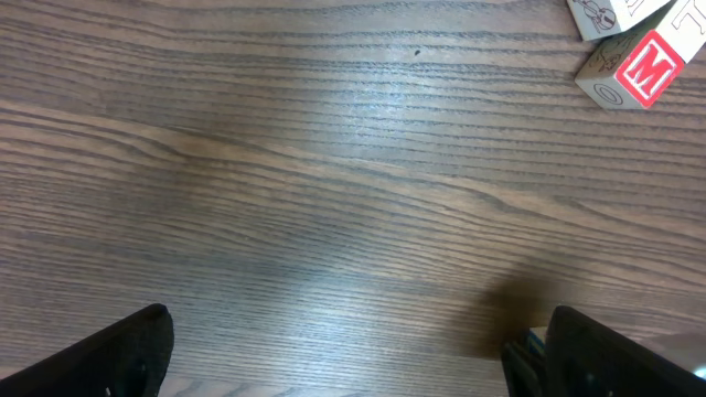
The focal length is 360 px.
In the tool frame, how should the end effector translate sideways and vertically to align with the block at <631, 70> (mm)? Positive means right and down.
147, -51
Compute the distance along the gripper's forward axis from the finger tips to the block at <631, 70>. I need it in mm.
128
